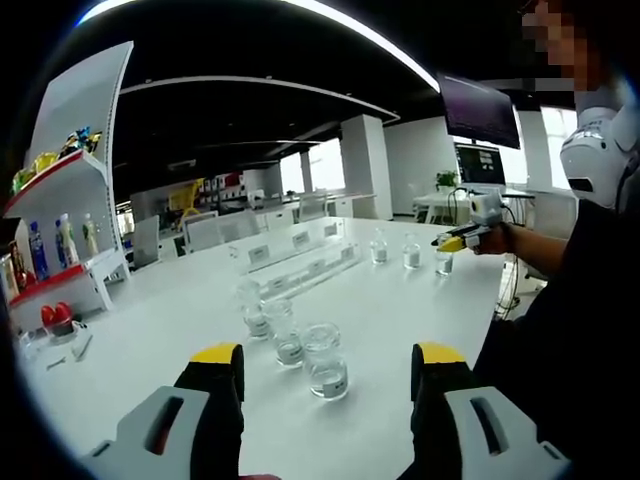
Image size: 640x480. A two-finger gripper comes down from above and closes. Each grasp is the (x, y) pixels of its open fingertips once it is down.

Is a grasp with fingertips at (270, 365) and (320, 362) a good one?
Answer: No

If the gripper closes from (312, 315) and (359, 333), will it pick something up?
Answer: No

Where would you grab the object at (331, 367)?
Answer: [[294, 361], [351, 351]]

